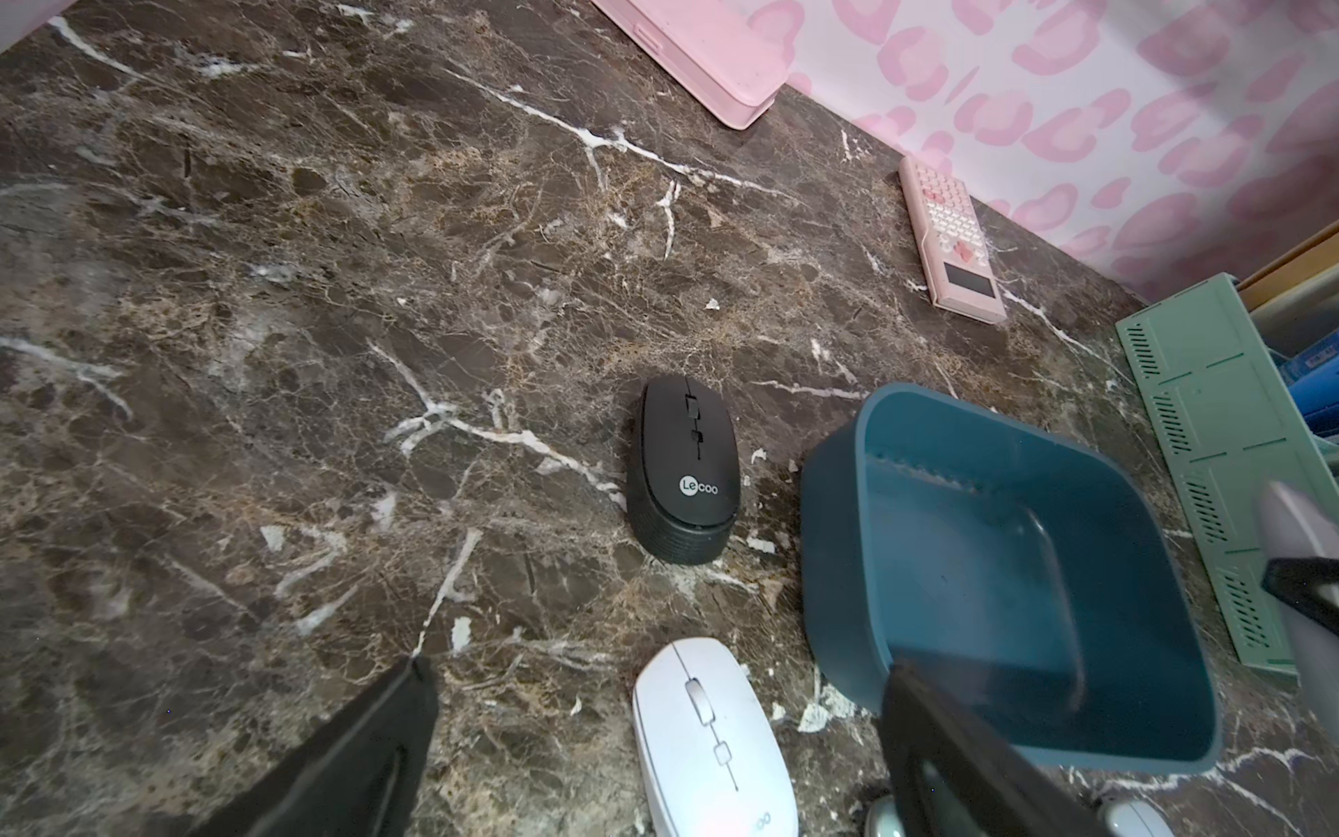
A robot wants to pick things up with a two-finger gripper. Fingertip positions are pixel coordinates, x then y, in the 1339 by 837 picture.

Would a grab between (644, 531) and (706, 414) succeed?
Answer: No

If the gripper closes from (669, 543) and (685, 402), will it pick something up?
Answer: No

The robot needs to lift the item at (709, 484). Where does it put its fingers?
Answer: [[599, 448], [748, 477]]

